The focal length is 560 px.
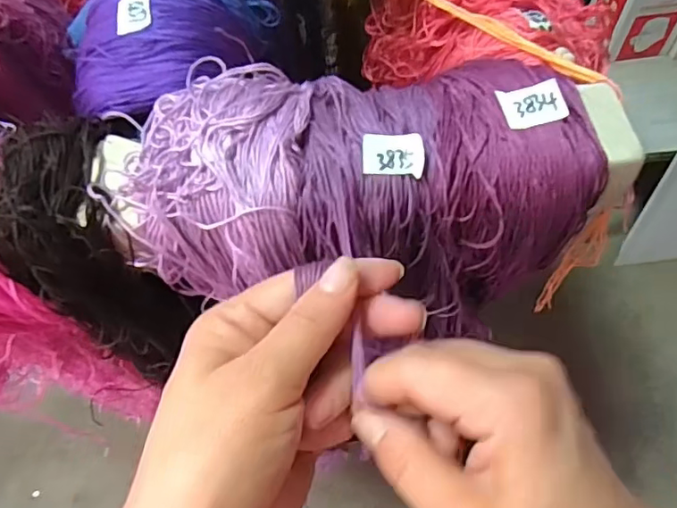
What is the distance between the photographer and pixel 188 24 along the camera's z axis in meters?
0.29

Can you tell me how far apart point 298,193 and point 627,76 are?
1096 millimetres

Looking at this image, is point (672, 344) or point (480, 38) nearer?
point (480, 38)

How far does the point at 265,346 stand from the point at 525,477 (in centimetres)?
8.8

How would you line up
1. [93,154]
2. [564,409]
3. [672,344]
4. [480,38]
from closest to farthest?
[564,409], [93,154], [480,38], [672,344]

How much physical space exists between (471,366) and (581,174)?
11.8cm

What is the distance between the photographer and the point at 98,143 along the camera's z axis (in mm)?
269

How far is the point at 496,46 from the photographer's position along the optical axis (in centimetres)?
32.1

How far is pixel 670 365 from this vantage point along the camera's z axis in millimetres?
1227

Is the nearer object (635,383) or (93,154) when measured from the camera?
(93,154)

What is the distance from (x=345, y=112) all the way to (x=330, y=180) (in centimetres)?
3.4

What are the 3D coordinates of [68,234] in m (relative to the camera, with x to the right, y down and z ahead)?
(-0.118, -0.009, 0.251)

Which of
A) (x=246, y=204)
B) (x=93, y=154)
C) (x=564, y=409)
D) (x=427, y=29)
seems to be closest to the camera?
(x=564, y=409)

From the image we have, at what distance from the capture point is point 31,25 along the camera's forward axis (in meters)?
0.43

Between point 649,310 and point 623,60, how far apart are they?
0.58 meters

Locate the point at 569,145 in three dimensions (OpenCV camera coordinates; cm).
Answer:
(10.2, -4.8, 23.8)

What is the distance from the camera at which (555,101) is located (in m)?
0.24

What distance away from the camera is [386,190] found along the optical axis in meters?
0.24

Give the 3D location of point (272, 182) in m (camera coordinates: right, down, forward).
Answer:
(-0.028, -0.031, 0.240)

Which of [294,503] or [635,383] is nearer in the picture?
[294,503]

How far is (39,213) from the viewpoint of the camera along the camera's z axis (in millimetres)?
245

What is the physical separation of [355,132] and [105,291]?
0.489 ft

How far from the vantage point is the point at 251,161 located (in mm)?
243
